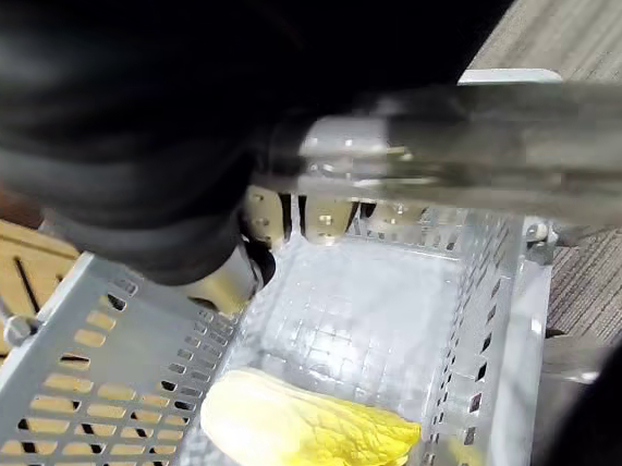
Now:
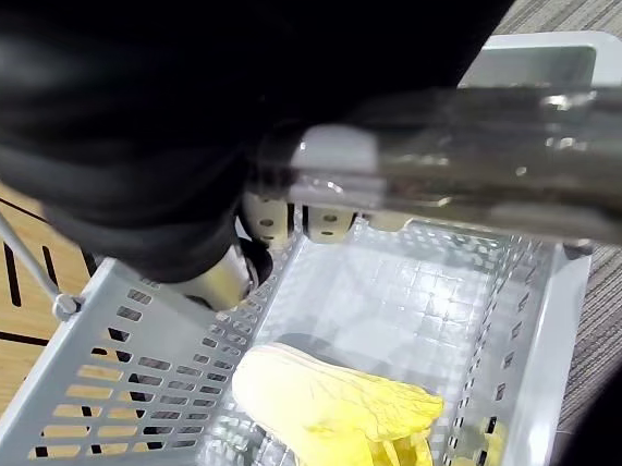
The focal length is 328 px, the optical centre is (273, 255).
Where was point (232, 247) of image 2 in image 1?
on the gripper
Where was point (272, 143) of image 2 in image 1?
on the gripper
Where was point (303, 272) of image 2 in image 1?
hidden
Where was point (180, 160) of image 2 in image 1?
on the gripper
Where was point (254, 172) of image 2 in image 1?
on the gripper
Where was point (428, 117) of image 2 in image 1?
on the gripper
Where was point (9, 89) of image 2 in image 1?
on the gripper
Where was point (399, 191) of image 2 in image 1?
on the gripper
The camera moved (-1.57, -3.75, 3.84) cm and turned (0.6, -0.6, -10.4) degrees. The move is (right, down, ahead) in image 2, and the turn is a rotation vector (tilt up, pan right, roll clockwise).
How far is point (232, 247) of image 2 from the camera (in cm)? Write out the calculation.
In image 1: it moves with the camera, so can't triangulate
Depth ≈ 9.0 cm
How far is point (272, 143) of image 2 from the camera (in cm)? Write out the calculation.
In image 1: it moves with the camera, so can't triangulate
Depth ≈ 6.8 cm
